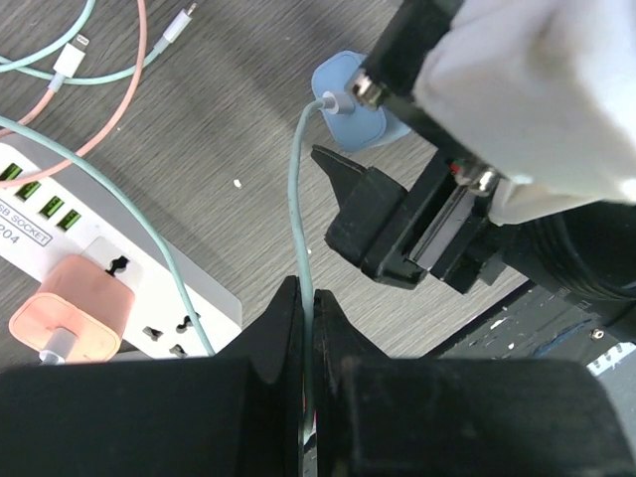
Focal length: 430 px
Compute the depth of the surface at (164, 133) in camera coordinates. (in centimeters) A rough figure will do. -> ~23 cm
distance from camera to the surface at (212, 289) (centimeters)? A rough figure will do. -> ~25 cm
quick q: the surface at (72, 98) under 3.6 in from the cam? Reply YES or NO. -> NO
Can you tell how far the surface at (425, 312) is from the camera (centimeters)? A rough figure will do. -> ~31 cm
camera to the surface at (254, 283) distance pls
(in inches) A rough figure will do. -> ~11 in
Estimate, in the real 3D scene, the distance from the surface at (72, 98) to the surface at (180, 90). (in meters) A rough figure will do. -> ~0.05 m
